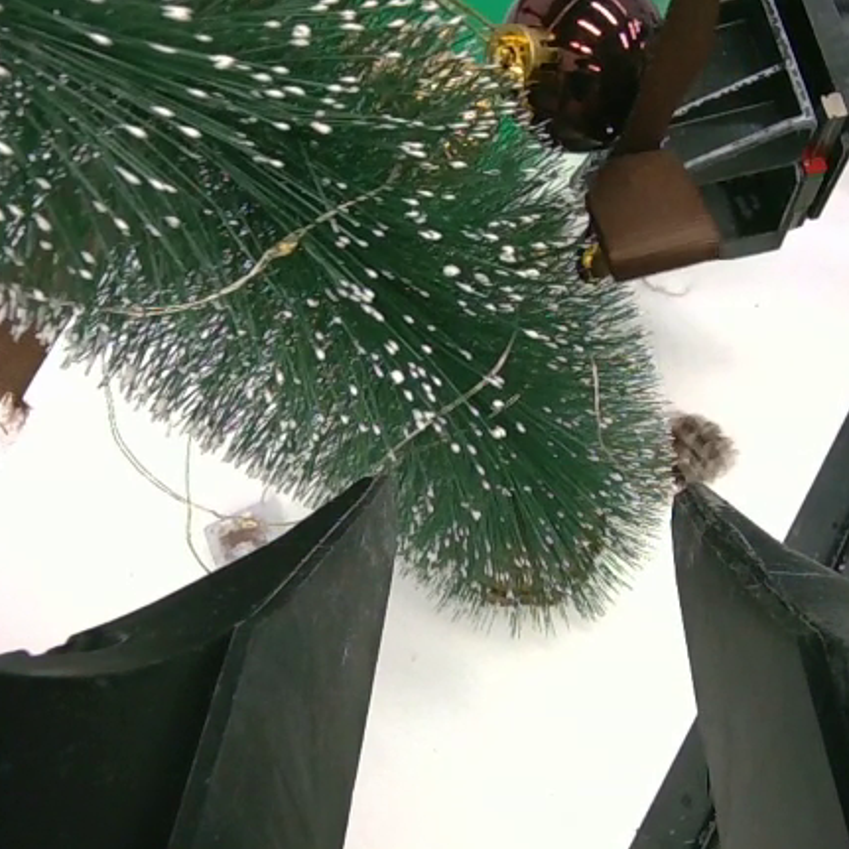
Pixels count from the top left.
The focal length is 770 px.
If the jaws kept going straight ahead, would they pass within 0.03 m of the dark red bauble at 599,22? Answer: No.
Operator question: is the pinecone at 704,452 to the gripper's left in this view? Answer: No.
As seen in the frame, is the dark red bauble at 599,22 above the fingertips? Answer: Yes.
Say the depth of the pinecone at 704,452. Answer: Depth: 0.413 m.
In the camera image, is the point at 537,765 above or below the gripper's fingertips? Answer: The point at 537,765 appears below the gripper's fingertips in the camera image.
